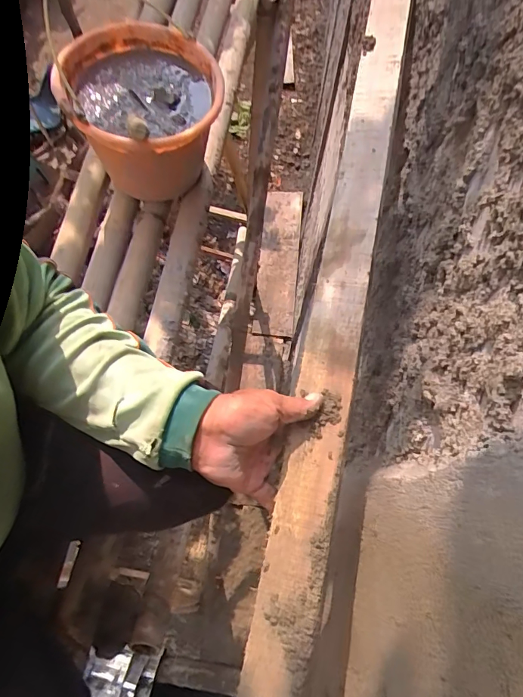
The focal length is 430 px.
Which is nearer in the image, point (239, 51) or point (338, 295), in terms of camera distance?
point (338, 295)

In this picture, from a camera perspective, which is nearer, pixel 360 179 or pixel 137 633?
pixel 360 179

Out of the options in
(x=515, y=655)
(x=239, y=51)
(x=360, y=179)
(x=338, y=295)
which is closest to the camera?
(x=515, y=655)

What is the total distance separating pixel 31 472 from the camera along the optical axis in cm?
43.3

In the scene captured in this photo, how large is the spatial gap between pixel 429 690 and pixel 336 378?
0.248 meters

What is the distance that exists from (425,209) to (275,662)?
0.478 m

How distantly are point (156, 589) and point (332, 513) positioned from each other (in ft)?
1.915

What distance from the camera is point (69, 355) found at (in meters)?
0.385

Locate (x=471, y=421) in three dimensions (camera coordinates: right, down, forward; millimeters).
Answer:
(157, 54, 320)

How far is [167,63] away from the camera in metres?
0.837

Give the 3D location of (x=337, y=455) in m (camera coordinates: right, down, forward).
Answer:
(0.071, 0.100, 0.402)

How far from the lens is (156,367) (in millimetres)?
386

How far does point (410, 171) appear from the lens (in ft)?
1.958

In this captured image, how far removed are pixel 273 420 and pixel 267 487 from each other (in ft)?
0.253

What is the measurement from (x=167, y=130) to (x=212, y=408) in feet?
2.120

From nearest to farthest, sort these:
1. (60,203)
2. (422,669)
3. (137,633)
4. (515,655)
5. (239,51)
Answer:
(515,655), (422,669), (137,633), (239,51), (60,203)

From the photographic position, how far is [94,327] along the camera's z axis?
40.3 cm

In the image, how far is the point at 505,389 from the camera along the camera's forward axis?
27.7cm

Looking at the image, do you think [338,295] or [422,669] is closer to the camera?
[422,669]

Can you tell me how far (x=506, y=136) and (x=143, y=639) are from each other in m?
0.872

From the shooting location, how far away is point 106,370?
0.375 meters

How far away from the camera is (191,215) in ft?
3.121

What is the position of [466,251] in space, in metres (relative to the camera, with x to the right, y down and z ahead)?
(0.181, -0.085, 0.378)
